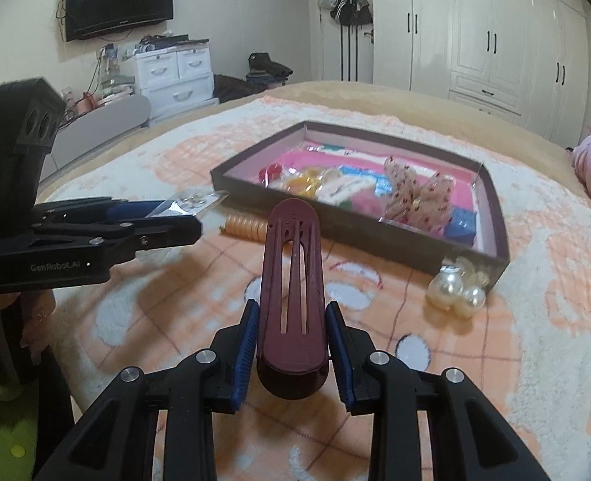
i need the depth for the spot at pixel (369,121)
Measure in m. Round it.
0.53 m
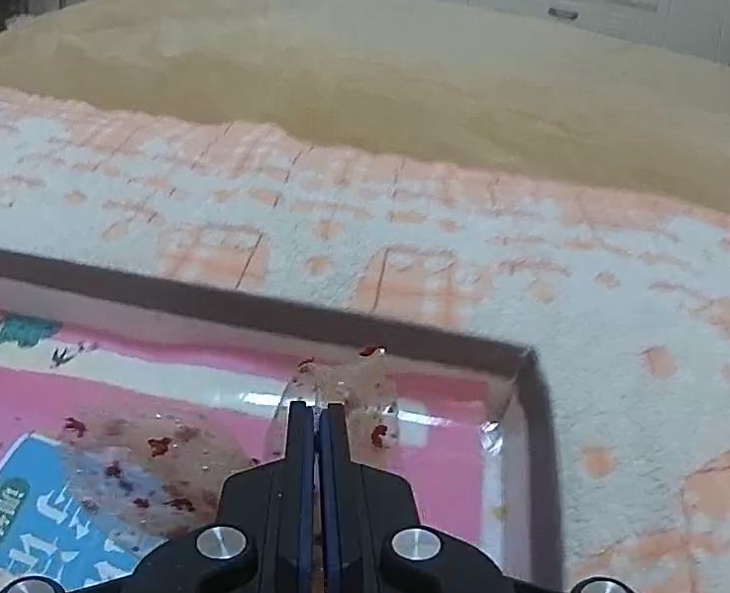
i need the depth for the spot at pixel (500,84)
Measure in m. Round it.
0.76 m
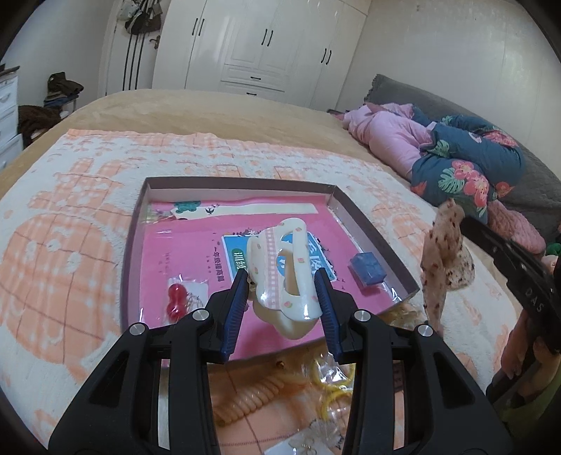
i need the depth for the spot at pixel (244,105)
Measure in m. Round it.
1.01 m
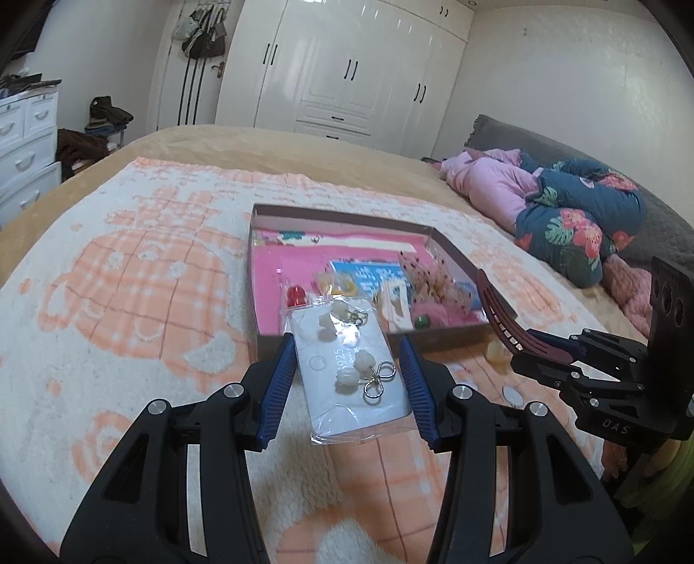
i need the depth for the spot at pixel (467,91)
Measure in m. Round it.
2.13 m
